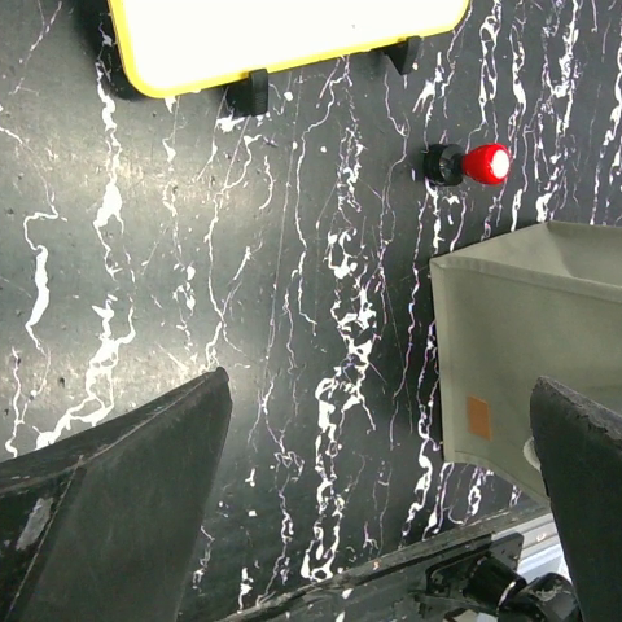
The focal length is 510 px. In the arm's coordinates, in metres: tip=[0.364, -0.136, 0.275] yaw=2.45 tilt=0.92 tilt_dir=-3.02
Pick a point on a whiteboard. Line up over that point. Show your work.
Whiteboard: at (180, 46)
Going straight down, the gripper lands at: (126, 269)
Gap right in the image ≈ 0.032 m
Gap up in the image ≈ 0.132 m
Image right, in the arm's axes = (cos(yaw), sin(yaw)) = (cos(2.45), sin(2.45)) = (-0.770, 0.638)
Image up, in the arm's axes = (-sin(yaw), cos(yaw)) = (-0.638, -0.770)
Move = gap right × image right + gap up × image up = 0.032 × (-0.770, 0.638) + 0.132 × (-0.638, -0.770) = (-0.109, -0.081) m
Target = tip + move = (0.364, -0.136) + (-0.109, -0.081) = (0.255, -0.217) m
Length of the move = √((-0.109)² + (-0.081)²) = 0.136 m
Lined up before moving (within 0.02 m)? 0.136 ≥ 0.02, so no
